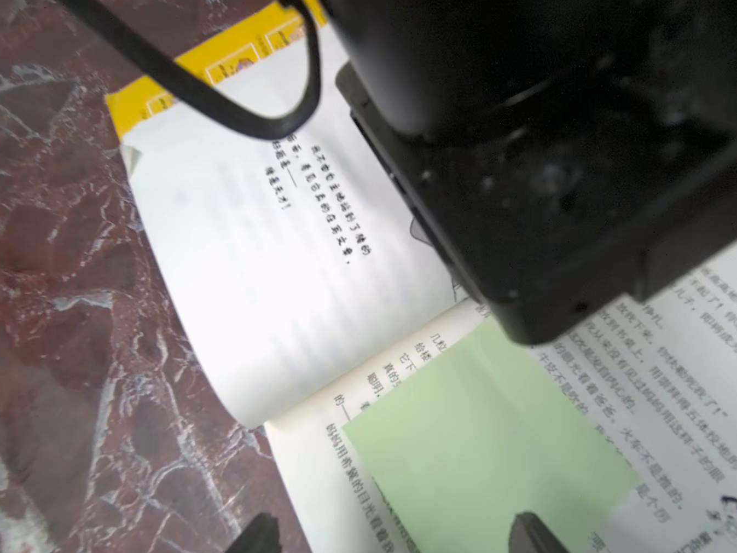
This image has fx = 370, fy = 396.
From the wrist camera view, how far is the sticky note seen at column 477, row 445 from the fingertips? ~2.3 inches
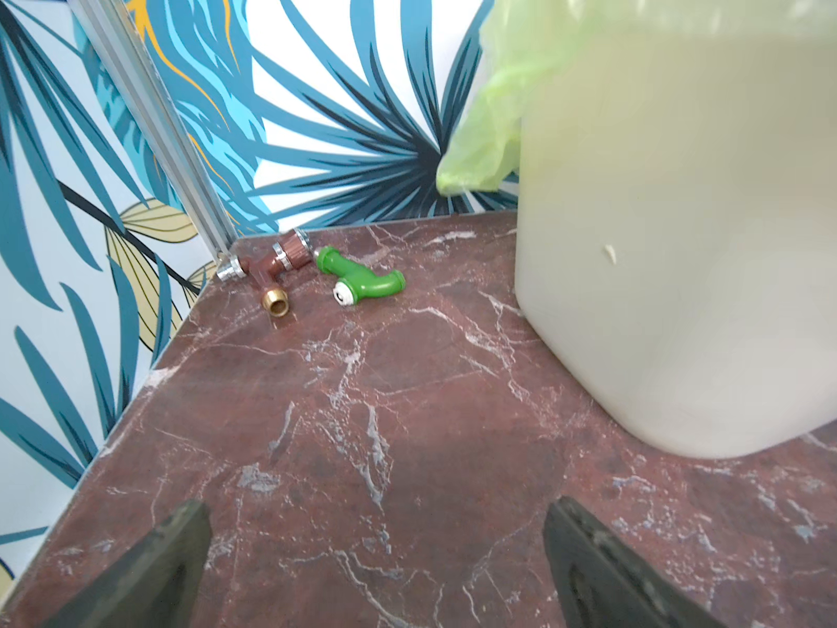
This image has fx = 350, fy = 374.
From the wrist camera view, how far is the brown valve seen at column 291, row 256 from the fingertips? ~12.4 inches
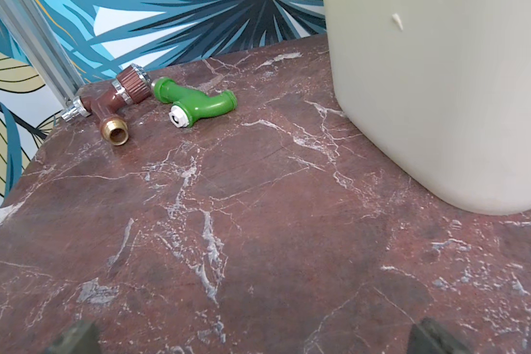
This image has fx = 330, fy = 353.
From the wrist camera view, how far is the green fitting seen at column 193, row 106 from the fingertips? ~10.0 inches
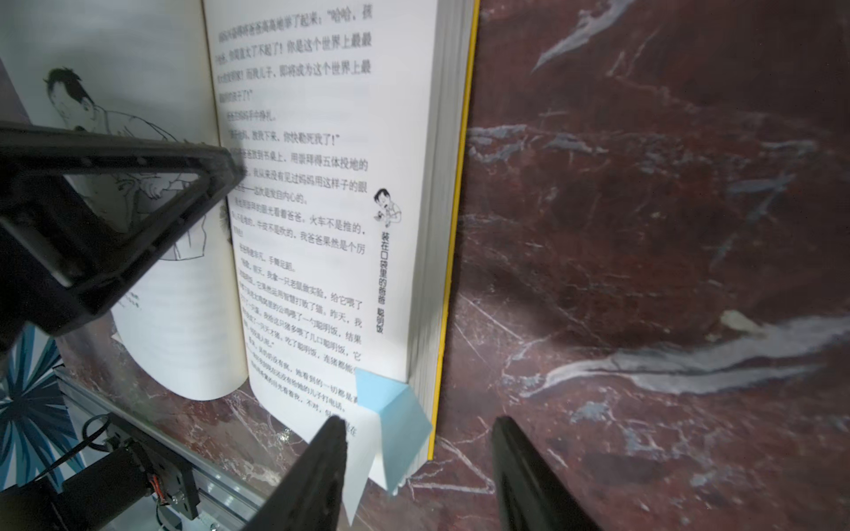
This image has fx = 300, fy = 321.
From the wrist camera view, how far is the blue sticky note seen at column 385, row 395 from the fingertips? ~1.4 inches
